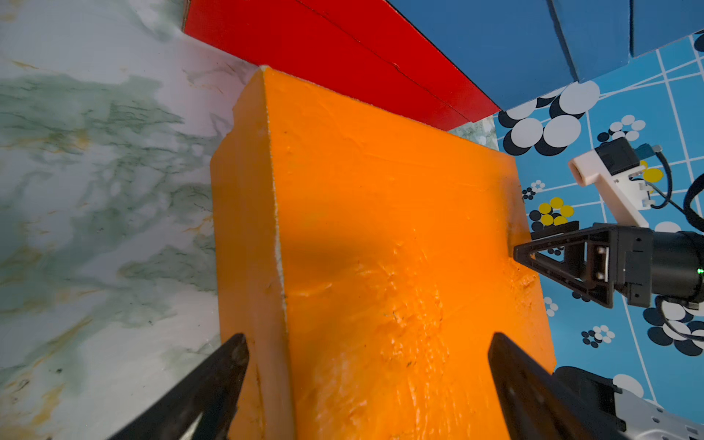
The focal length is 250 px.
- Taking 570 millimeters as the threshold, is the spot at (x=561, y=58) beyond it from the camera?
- No.
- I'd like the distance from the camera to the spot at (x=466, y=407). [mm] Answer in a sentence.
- The estimated depth of the spot at (x=466, y=407) from the camera is 160 millimeters.
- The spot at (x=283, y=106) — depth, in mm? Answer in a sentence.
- The image puts the spot at (x=283, y=106) at a depth of 112 millimeters.
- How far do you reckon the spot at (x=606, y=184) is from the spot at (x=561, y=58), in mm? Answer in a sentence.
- As the crow flies, the spot at (x=606, y=184) to the spot at (x=561, y=58) is 128 millimeters.
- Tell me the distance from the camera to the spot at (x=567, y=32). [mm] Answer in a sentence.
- The spot at (x=567, y=32) has a depth from the camera of 206 millimeters.
